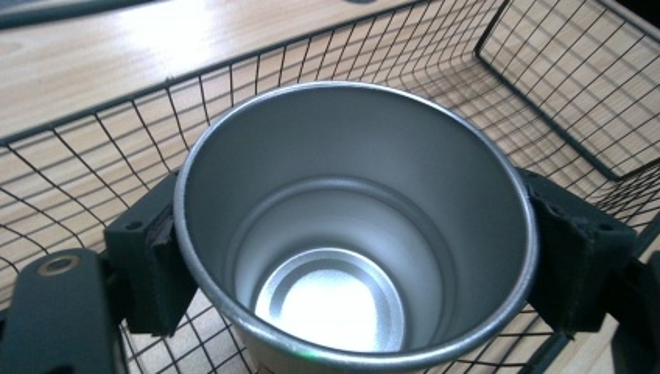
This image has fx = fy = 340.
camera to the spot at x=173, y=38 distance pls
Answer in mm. From where the picture was taken, the spot at x=173, y=38 is about 252 millimetres away.
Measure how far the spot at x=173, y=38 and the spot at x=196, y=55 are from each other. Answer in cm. Taking depth into account, the spot at x=173, y=38 and the spot at x=196, y=55 are 2.5 centimetres apart.
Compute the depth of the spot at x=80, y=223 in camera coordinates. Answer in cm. Measured from the camera, the spot at x=80, y=223 is 18.0 centimetres away.
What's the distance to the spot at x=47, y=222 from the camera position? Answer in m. From the lens, the spot at x=47, y=222 is about 0.178 metres away.
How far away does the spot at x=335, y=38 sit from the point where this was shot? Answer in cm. From where the picture was taken, the spot at x=335, y=38 is about 27.2 centimetres away.
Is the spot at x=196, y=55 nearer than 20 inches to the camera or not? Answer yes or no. Yes
